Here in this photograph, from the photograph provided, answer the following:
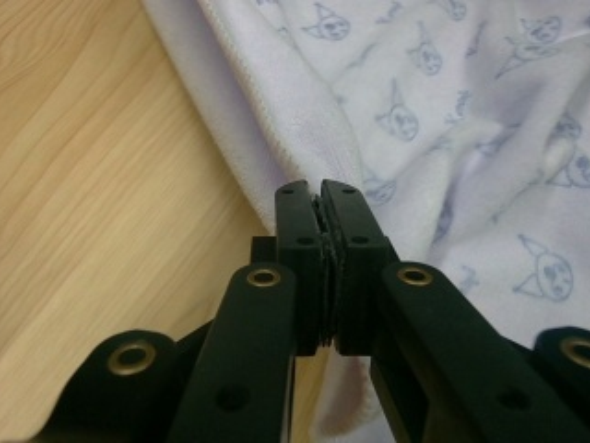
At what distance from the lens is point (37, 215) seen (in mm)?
155

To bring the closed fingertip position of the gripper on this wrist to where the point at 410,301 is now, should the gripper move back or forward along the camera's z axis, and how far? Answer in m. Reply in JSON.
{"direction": "back", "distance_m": 0.042}

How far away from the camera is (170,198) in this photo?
0.17 metres

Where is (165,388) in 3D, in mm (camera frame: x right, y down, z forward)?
(-19, 24, 56)

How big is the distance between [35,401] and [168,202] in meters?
0.08

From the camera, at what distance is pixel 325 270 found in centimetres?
9.2

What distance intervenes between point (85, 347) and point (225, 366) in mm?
104

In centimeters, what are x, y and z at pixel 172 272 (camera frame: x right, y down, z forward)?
(-4.7, 1.9, 15.1)

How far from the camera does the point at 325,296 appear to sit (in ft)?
0.30

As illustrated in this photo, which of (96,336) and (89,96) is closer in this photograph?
(96,336)

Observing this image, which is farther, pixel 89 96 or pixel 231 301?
pixel 89 96

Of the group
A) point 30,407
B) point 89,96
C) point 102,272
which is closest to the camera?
point 30,407

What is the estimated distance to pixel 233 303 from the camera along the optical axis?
2.69 inches

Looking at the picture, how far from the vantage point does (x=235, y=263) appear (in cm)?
15.5

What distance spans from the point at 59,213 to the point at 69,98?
6.2cm

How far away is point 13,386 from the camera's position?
4.99 inches

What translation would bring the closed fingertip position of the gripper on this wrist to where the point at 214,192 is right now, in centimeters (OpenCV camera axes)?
(-4.1, -1.4, 5.7)

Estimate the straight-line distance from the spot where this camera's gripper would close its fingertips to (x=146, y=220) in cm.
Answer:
8.2

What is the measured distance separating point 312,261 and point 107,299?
9.5cm

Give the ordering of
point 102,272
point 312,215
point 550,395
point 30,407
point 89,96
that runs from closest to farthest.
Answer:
point 550,395, point 312,215, point 30,407, point 102,272, point 89,96

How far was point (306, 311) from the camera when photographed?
0.281ft

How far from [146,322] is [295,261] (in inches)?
3.28

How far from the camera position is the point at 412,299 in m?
0.07

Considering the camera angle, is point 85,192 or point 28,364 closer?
point 28,364

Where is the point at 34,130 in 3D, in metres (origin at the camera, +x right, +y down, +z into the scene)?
(-0.115, -0.040, 0.173)

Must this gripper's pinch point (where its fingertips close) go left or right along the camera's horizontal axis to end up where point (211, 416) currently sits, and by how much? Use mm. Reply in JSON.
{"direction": "left", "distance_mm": 17}

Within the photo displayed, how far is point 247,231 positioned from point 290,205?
0.210 feet
